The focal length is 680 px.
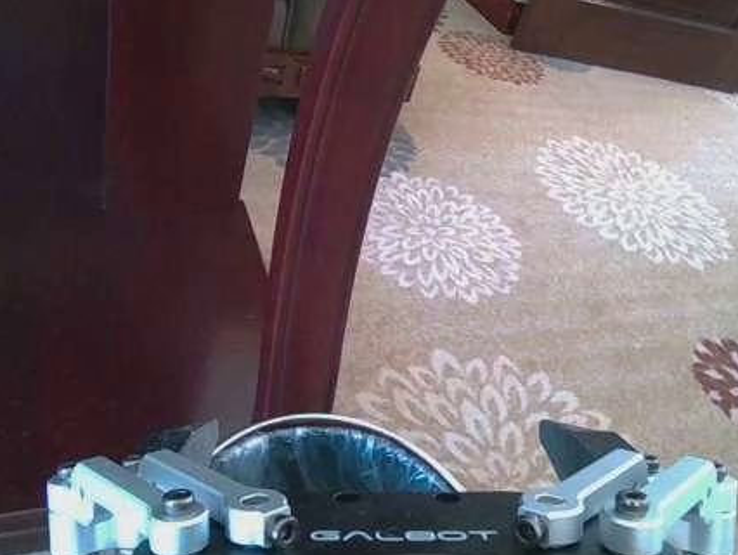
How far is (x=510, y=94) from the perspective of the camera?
165.8cm

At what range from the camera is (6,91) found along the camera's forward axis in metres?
0.712

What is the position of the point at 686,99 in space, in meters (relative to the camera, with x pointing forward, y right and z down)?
(1.961, 0.910, -0.510)

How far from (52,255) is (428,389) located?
491 millimetres

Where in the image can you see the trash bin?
[304,448]

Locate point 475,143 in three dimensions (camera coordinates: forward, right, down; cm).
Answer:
(141.8, 22.1, -28.0)

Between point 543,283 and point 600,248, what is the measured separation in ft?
0.636

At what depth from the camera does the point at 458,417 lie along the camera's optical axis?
2.849 ft

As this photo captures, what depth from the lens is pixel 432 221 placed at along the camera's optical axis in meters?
1.168

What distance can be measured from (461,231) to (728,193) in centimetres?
79.2

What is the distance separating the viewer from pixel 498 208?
4.115ft

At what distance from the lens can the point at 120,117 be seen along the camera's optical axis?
2.555 ft

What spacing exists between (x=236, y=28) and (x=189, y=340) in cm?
35.7

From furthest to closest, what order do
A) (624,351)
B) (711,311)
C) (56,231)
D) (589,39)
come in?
(589,39) → (711,311) → (624,351) → (56,231)

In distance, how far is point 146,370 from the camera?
0.706 meters

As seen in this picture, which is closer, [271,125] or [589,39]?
[271,125]

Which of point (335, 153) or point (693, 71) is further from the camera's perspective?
point (693, 71)

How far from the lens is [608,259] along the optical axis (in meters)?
1.232
